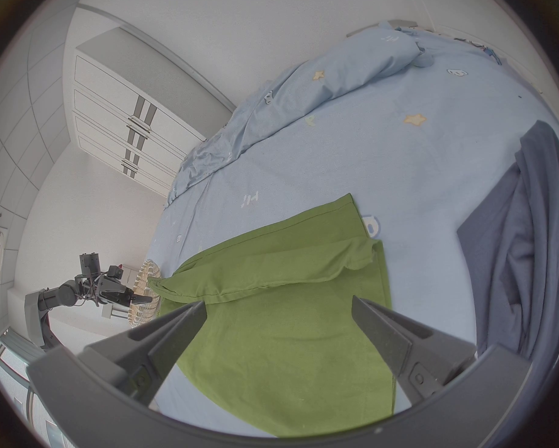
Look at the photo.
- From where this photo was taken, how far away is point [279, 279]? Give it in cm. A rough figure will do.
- 18 cm
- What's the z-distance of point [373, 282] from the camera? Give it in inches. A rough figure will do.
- 5 in
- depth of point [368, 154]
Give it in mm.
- 198 mm
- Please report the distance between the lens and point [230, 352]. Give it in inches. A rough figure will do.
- 7 in
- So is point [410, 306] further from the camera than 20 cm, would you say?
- No
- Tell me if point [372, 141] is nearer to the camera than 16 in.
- Yes
